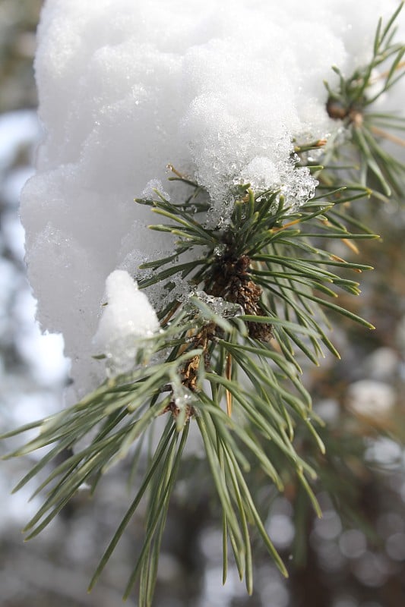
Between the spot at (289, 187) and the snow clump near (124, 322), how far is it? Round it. 6 cm
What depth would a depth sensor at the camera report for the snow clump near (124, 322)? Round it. 19 cm
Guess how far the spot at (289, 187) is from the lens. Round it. 21 cm
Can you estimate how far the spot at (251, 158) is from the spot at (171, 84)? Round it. 4 cm
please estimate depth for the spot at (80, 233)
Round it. 24 cm
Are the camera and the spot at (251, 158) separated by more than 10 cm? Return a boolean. true
